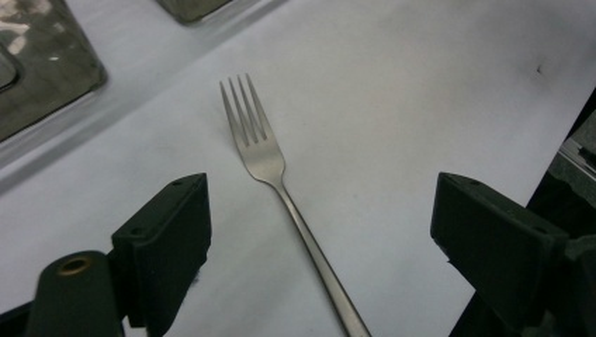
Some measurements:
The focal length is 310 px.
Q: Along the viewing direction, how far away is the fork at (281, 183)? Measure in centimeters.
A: Depth: 17.9 centimeters.
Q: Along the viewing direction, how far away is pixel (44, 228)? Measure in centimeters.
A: Depth: 15.1 centimeters.
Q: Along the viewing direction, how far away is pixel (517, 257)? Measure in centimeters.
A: Depth: 6.8 centimeters.
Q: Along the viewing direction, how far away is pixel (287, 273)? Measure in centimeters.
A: Depth: 16.3 centimeters.
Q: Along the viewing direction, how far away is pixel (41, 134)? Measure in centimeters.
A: Depth: 16.6 centimeters.
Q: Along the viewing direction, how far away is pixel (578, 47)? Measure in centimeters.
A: Depth: 27.7 centimeters.
